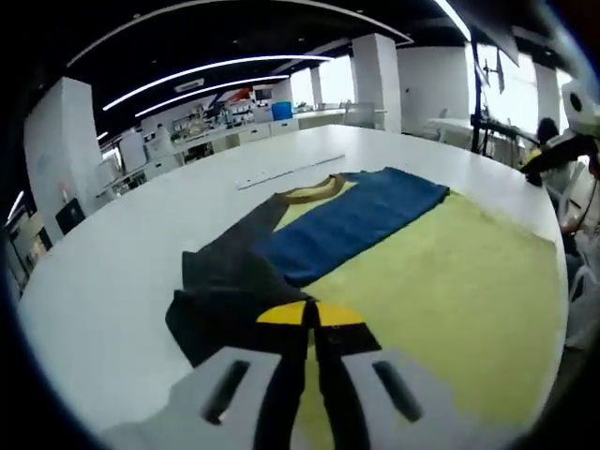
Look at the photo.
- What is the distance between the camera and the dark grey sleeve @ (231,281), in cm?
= 16.6
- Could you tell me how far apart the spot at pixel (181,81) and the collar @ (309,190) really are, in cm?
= 635.8
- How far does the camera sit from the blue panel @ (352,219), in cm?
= 24.2
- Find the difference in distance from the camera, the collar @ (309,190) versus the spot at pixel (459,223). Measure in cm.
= 11.4
